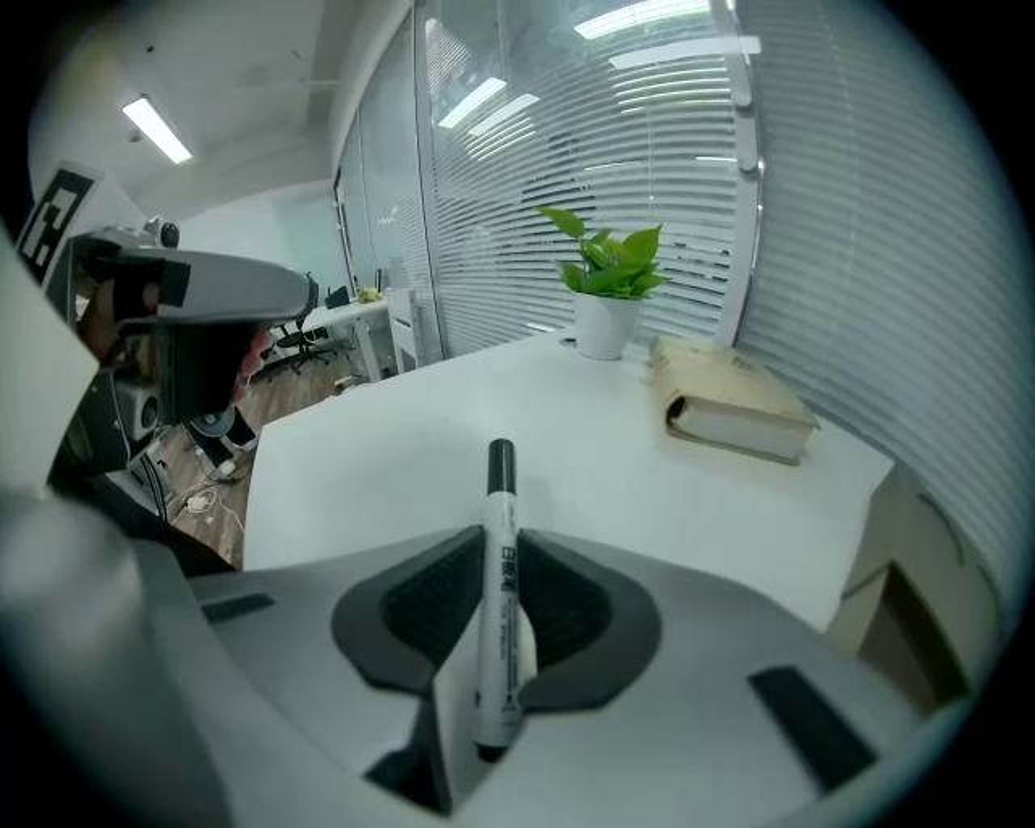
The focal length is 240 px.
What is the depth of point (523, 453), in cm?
20.0
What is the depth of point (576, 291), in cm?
32.9
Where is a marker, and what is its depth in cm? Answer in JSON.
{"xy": [497, 602], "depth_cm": 9.0}
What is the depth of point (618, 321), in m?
0.316
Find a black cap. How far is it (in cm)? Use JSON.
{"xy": [502, 450], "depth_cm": 13.3}
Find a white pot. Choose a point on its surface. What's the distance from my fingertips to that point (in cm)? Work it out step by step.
Where the fingertips would meet: at (496, 526), depth ≈ 10.7 cm
White pot: at (605, 324), depth ≈ 32.4 cm
Forward = object depth − fingertip depth = 32.4 − 10.7 = 21.7 cm
Right of the fingertips ≈ 14.2 cm
Down from the fingertips ≈ -17.9 cm
Straight-line distance = √(forward² + right² + down²) = √(21.7² + 14.2² + (-17.9)²) = 31.5 cm
